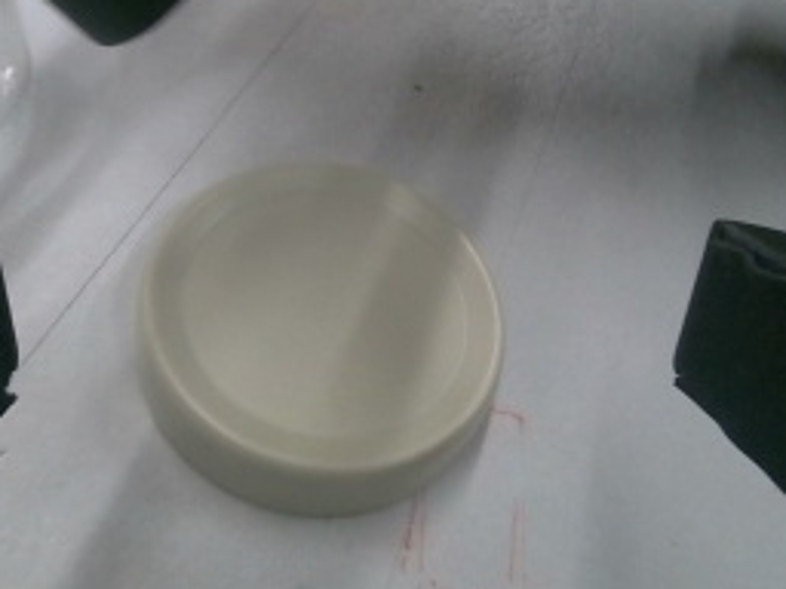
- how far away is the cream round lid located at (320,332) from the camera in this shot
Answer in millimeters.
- 140 mm
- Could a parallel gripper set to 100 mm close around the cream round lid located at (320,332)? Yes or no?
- yes
